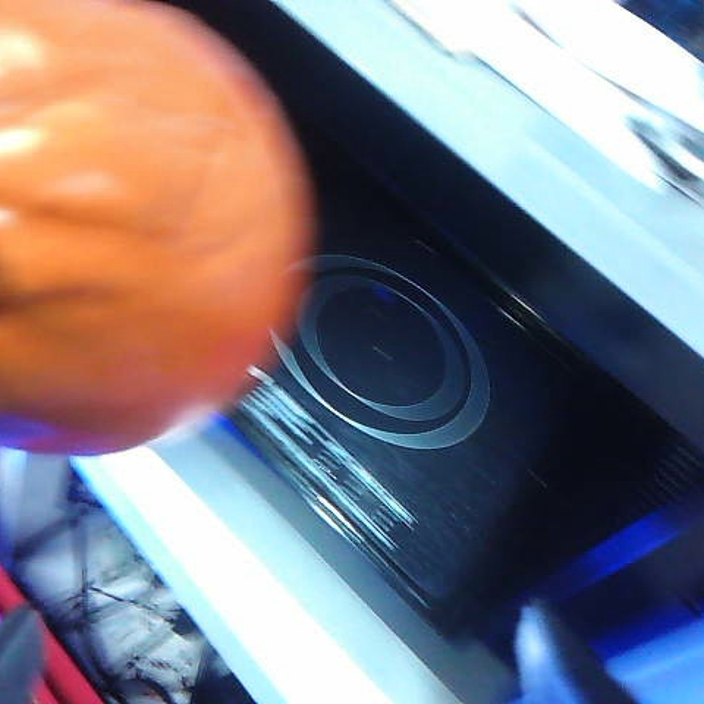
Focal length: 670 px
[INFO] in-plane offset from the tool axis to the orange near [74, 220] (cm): 2.4 left, 5.3 up
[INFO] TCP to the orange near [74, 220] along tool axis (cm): 1.4
